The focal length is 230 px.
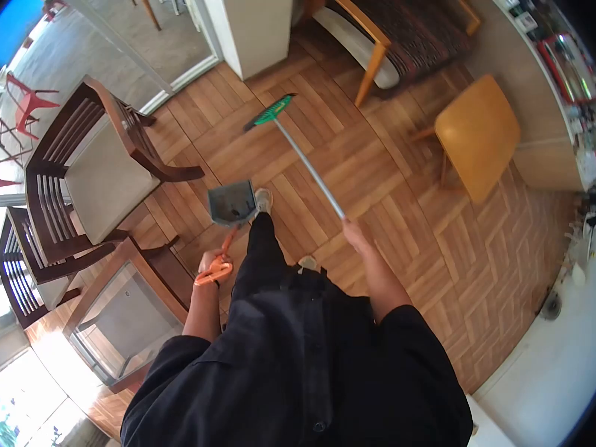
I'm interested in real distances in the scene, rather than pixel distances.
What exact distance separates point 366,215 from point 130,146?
1342 millimetres

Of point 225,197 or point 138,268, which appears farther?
point 225,197

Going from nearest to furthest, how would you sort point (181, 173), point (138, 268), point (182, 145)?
1. point (138, 268)
2. point (181, 173)
3. point (182, 145)

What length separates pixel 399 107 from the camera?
4.756 ft

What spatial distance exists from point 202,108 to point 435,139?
5.519ft

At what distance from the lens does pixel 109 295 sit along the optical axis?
136.9 cm

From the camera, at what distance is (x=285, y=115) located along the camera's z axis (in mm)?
1340

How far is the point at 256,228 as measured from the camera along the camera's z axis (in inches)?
46.25

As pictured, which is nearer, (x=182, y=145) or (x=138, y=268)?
(x=138, y=268)

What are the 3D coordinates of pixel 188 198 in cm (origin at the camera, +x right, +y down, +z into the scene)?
(-69.8, -16.3, 134.6)

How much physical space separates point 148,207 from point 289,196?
958mm

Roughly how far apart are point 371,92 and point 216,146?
1.124 meters

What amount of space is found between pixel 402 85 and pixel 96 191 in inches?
79.25

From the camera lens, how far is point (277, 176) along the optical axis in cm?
136.8

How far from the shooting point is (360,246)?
20.56 inches

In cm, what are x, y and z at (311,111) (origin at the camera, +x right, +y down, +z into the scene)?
(9.2, -71.4, 134.5)

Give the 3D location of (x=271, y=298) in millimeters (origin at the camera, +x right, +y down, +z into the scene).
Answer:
(-44, 130, 381)

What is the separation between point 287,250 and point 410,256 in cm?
87.6

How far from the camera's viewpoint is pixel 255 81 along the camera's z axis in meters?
1.284

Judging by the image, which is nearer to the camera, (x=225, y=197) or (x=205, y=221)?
(x=225, y=197)

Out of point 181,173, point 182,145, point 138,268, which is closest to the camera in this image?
point 138,268

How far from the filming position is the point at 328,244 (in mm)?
1447

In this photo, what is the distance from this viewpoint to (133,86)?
45.71 inches
